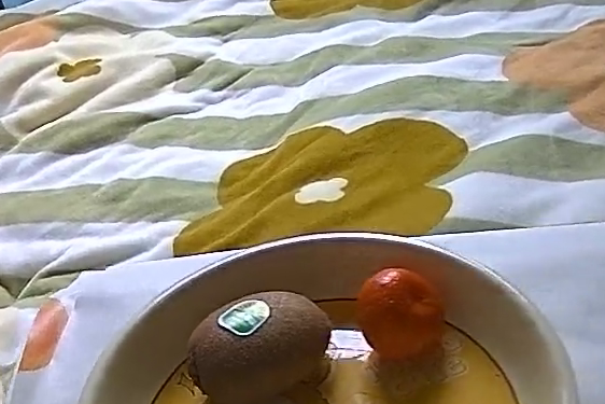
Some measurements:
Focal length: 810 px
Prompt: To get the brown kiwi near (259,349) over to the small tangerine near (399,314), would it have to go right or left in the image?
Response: right

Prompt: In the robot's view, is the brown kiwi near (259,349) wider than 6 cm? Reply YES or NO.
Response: NO

